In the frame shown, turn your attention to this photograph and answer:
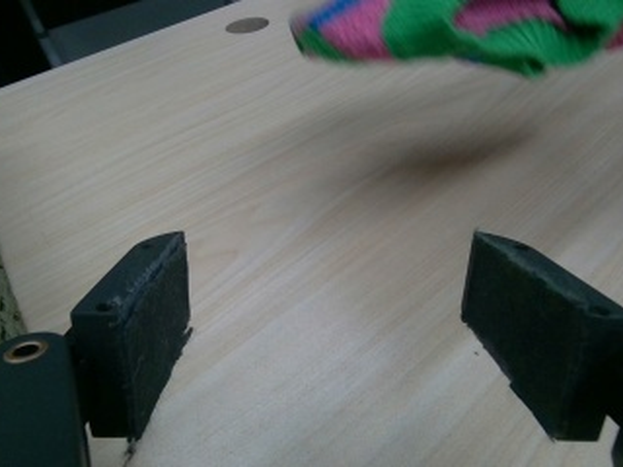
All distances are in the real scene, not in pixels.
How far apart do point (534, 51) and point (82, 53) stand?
1551 millimetres

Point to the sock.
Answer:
[472, 28]

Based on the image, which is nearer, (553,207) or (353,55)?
(353,55)

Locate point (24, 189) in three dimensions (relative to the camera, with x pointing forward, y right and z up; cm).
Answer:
(28.8, -20.4, 3.1)

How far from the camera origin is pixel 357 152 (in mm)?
282

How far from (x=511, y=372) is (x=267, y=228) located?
167mm

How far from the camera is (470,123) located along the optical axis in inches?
11.58

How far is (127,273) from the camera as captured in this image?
0.257ft

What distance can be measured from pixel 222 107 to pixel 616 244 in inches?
10.94

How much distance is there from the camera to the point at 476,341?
0.18 meters

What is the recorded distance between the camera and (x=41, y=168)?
0.30m

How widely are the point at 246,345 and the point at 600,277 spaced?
0.540 ft

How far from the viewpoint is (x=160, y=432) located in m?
0.16

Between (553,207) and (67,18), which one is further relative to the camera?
(67,18)

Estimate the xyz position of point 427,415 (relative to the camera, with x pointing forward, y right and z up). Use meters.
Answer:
(0.162, 0.044, -0.069)

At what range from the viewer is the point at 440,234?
0.739ft

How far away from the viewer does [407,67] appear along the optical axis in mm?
362

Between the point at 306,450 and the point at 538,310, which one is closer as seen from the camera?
the point at 538,310
